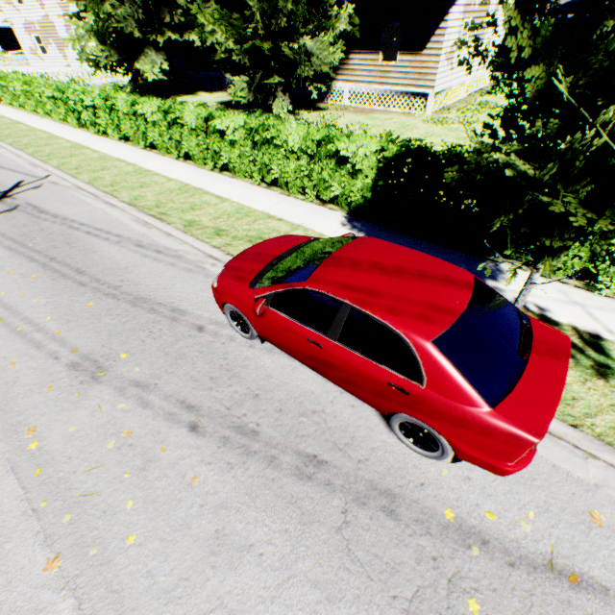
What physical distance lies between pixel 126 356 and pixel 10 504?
2080 mm

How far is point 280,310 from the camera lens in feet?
13.2

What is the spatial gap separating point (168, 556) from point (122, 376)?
2.57 m

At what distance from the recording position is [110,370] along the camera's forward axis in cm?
472

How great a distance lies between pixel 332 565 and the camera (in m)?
2.96

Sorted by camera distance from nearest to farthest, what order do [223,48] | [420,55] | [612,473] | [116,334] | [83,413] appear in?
1. [612,473]
2. [83,413]
3. [116,334]
4. [223,48]
5. [420,55]

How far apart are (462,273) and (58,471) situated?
5367 millimetres

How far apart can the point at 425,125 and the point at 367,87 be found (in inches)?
189

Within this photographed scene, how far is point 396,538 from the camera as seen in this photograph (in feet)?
10.2

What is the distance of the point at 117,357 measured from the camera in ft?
16.1

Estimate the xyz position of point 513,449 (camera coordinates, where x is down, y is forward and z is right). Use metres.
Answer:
(1.28, 2.78, 1.86)

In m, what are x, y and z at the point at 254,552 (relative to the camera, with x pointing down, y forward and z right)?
(2.43, 3.05, -0.53)

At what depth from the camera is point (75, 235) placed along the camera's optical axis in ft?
25.7

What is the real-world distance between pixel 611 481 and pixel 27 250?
11345 millimetres

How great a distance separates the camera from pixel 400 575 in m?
2.90

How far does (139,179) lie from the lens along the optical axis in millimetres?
10266

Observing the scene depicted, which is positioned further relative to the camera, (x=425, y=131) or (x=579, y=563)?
(x=425, y=131)

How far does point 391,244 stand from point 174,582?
4.35 metres

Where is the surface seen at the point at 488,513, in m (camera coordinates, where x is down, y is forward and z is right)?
(2.16, 3.23, 1.90)

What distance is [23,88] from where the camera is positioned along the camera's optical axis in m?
17.1

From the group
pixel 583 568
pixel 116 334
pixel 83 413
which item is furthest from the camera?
pixel 116 334

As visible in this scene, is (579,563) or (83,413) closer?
(579,563)

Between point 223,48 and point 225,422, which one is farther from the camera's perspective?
point 223,48
